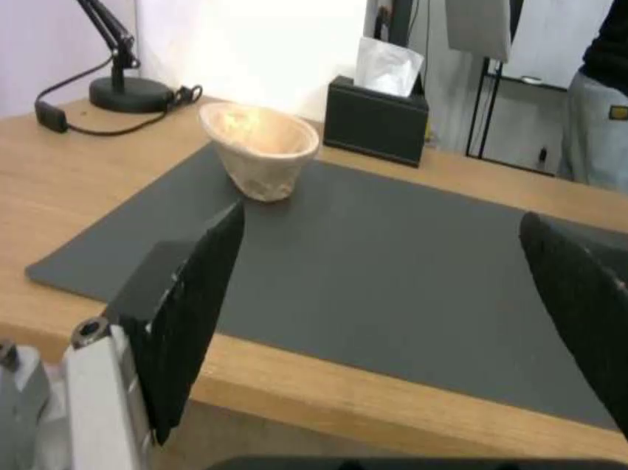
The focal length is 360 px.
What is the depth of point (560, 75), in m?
2.670
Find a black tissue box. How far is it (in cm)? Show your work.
Location: (370, 122)
Edge pixels: (326, 109), (425, 132)
Apparent span = sqrt((425 - 326)^2 + (132 - 109)^2) = 102 px
Physical span ≈ 19.7 cm
Depth = focal length * physical span / apparent span = 360 * 19.7 / 102 = 69.5 cm
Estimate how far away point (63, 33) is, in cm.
83.3
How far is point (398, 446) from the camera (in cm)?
26.7
